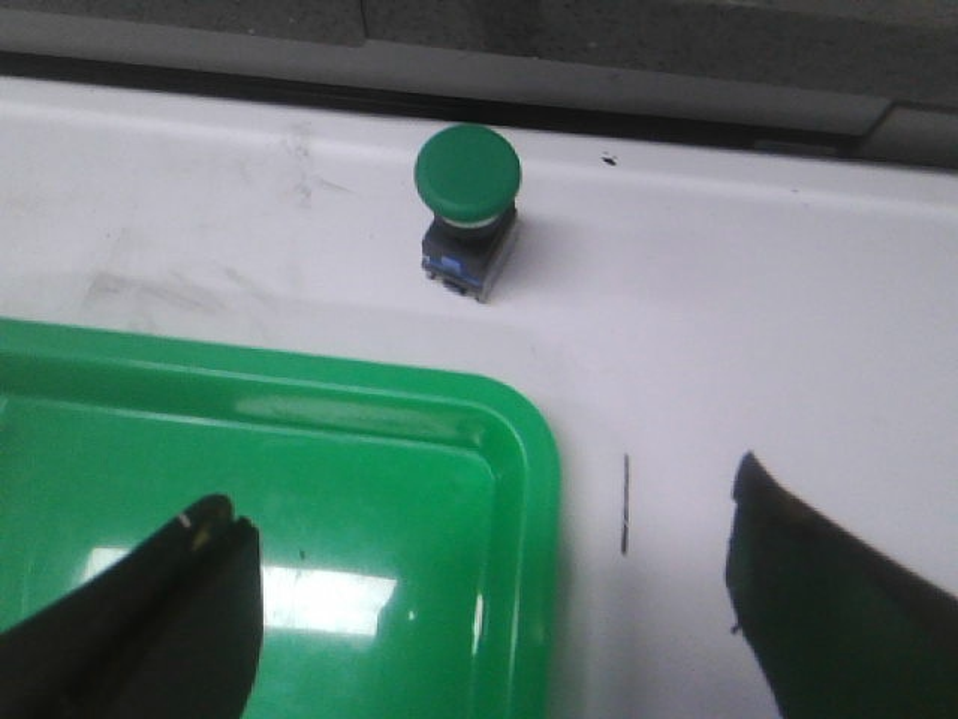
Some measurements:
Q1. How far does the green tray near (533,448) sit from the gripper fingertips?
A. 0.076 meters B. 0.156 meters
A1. B. 0.156 meters

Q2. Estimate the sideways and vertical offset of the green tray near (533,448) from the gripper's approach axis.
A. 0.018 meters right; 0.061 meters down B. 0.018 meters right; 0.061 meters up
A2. A. 0.018 meters right; 0.061 meters down

